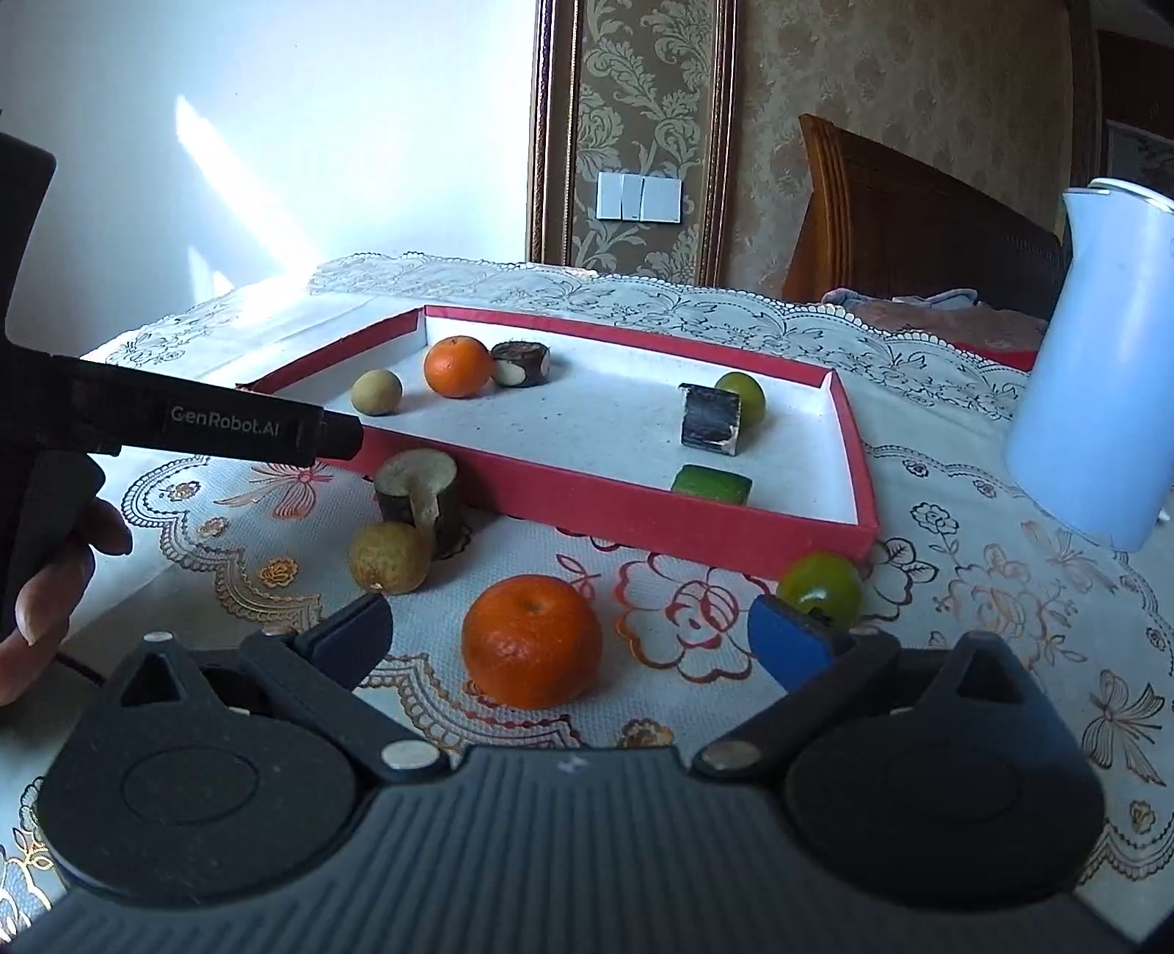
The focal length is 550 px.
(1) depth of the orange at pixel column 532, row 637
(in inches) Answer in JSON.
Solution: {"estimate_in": 5.5}
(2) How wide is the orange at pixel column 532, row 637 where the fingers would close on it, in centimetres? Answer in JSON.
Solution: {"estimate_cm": 3.9}
